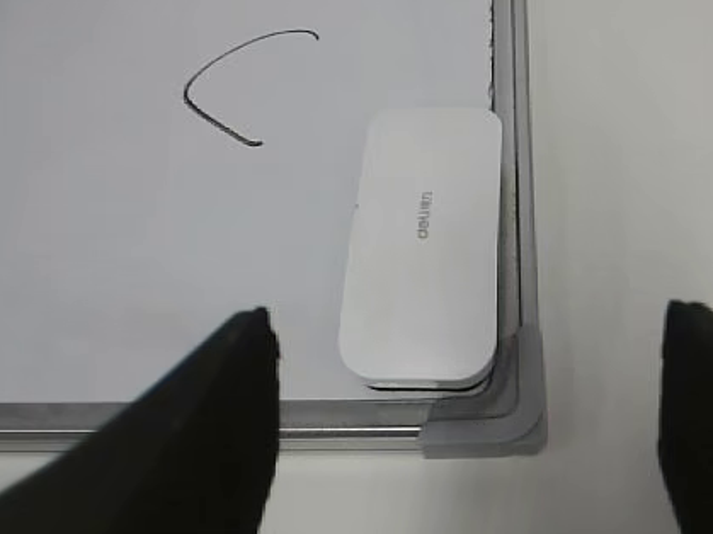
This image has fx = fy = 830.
[request] Would the gripper have to move left or right to meet the eraser? Return JSON.
[reply] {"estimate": "left"}
[request] How much more forward travel do the fingers need to be level with the eraser, in inches? Return JSON.
[reply] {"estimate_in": 8.2}
